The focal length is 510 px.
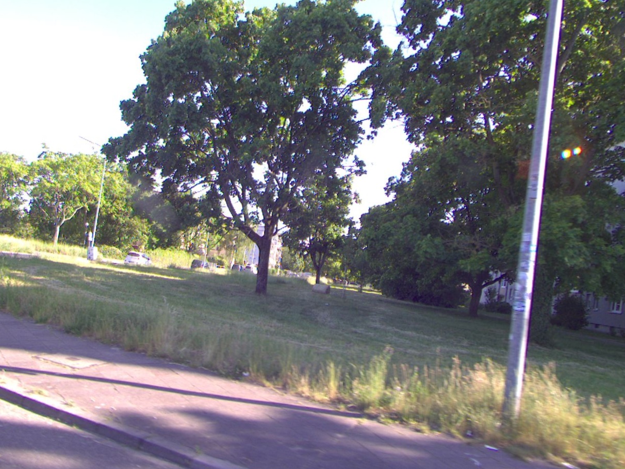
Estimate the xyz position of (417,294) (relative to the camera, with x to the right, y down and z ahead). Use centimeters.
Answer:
(1107, 623, 5515)

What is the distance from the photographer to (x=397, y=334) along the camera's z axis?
54.8ft

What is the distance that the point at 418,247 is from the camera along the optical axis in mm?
15977

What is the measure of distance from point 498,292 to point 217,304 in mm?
49671

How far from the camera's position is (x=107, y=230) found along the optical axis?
6494cm

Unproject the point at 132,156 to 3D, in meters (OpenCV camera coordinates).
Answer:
(-9.17, -3.82, 25.35)

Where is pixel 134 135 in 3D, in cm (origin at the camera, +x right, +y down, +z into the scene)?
(-771, -412, 2167)

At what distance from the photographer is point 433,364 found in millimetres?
10329

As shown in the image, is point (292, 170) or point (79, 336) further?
point (292, 170)

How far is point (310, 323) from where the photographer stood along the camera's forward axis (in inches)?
624

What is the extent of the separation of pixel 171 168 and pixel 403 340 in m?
16.4

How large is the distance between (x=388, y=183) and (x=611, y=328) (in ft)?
73.4

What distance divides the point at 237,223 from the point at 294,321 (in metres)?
6.72

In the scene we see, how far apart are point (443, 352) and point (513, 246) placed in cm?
341

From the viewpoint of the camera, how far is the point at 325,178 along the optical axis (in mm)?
23433

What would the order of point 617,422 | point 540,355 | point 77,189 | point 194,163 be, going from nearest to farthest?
1. point 617,422
2. point 540,355
3. point 194,163
4. point 77,189

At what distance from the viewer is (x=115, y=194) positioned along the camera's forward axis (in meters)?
64.1

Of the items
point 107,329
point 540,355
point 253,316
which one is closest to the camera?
point 107,329

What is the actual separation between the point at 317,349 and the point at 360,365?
198 cm

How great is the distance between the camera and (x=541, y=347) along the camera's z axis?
18.5m

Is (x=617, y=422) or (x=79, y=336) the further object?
(x=79, y=336)

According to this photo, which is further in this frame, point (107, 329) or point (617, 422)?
point (107, 329)

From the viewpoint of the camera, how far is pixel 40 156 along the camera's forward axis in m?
64.5
